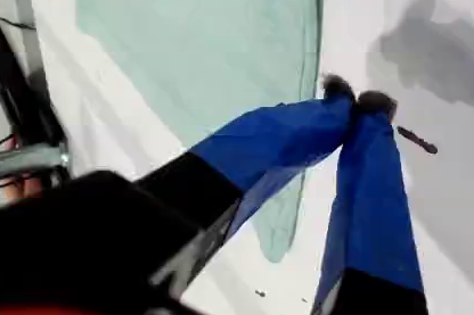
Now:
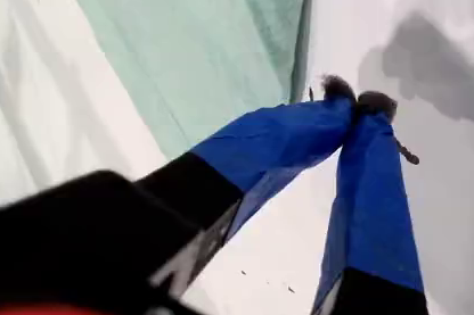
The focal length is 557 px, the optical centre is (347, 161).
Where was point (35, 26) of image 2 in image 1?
[100, 109]
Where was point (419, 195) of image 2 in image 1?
[443, 182]
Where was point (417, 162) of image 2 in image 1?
[435, 151]
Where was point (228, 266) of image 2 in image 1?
[287, 300]
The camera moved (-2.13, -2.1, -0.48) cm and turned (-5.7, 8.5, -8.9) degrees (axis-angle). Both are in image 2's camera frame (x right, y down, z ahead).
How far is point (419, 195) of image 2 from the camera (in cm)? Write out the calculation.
Same point in image 1: (443, 182)
Lens distortion: small
With the camera's turn undone = (443, 182) rotated by (5.7, -8.5, 8.9) degrees = (360, 135)
Parallax in y = 135 − 195 = -60 px
Pixels from centre = 135 − 161 = -26 px
Depth = (focal length × move down − pixels from centre × move ahead) ÷ parallax = (557 × (-2.1) − (-26) × (-0.48)) ÷ (-60) = (-1169.7 − 12.48) ÷ (-60) = -1182.18 ÷ (-60) = 19.7 cm
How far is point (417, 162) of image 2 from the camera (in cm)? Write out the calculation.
Same point in image 1: (435, 151)
Lens distortion: small
With the camera's turn undone = (435, 151) rotated by (5.7, -8.5, 8.9) degrees = (357, 103)
Parallax in x = 357 − 417 = -60 px
Pixels from centre = 357 − 347 = 10 px
Depth = (focal length × move right − pixels from centre × move ahead) ÷ parallax = (557 × (-2.13) − 10 × (-0.48)) ÷ (-60) = (-1186.41 − (-4.8)) ÷ (-60) = -1181.61 ÷ (-60) = 19.7 cm
